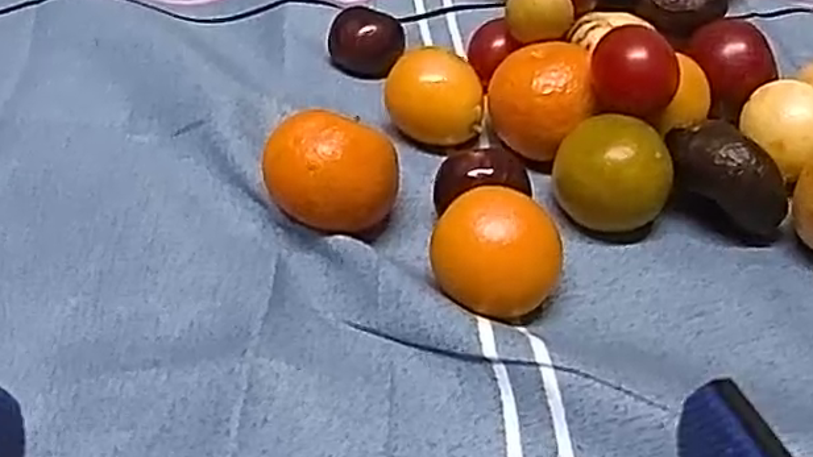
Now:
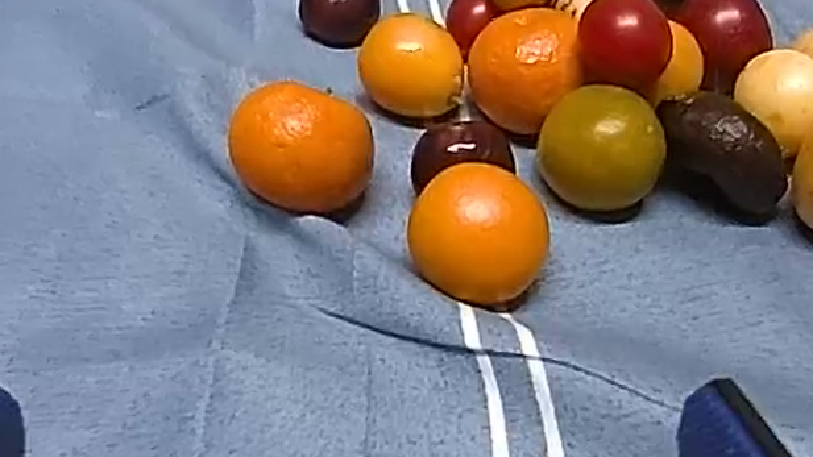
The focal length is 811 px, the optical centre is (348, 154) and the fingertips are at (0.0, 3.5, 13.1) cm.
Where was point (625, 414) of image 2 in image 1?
[630, 418]
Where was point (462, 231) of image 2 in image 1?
[480, 250]
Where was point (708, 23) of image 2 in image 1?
[715, 55]
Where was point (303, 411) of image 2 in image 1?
[330, 416]
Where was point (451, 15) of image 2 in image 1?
[472, 47]
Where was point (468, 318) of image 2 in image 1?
[485, 330]
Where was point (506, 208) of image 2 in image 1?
[522, 228]
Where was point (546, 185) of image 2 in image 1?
[560, 207]
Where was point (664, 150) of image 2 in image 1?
[672, 175]
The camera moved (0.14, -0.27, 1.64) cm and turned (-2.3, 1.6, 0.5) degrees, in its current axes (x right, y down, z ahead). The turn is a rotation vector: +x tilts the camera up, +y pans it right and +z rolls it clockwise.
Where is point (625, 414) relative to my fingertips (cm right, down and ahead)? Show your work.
Match in image 1: (630, 418)
Lens distortion: too large to triangulate
Depth by eye ≈ 18.3 cm
Right of the camera ≈ 6.8 cm
Down from the camera ≈ 6.4 cm
Offset = (right, down, depth) - fingertips = (6.8, 6.4, 18.3) - (0.0, 3.5, 13.1) = (6.8, 2.9, 5.2) cm
Would closing now pinch that exact spot? no
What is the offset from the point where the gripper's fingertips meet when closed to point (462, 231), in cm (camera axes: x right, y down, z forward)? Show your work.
Match in image 1: (480, 250)
Lens distortion: small
Without the rotation = (480, 250) rotated by (2.3, -1.6, -0.5) degrees = (457, 216)
Disparity in y = 216 - 231 = -15 px
Pixels from centre = 216 - 154 = 62 px
Depth = (focal length * move down - pixels from centre * move ahead) / disparity = (811 * (-0.27) - 62 * 1.64) / (-15) = (-218.97 - 101.68) / (-15) = -320.65 / (-15) = 21.4 cm
Right of the camera = (x - centre x) * depth / focal length = (462 - 348) * 21.4 / 811 = 3.0 cm
Down from the camera = (y - centre y) * depth / focal length = (231 - 154) * 21.4 / 811 = 2.0 cm
Offset = (right, down, depth) - fingertips = (3.0, 2.0, 21.4) - (0.0, 3.5, 13.1) = (3.0, -1.5, 8.3) cm
Would closing now pinch that exact spot? no
